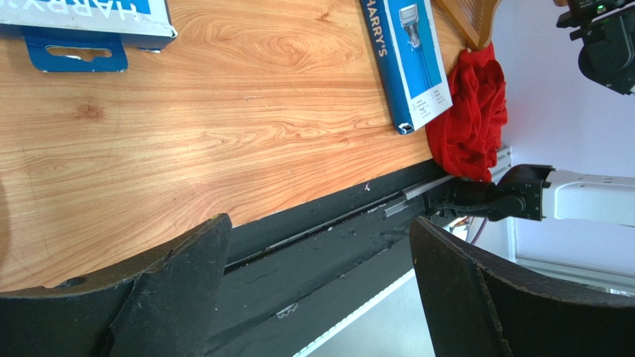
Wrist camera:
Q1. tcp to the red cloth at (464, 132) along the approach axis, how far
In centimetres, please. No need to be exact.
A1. 32

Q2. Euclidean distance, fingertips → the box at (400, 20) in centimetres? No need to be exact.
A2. 37

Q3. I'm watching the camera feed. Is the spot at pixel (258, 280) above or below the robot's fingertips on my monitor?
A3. Below.

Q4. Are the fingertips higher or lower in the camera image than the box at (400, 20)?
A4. Lower.

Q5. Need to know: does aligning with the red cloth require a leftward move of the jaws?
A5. Nope.

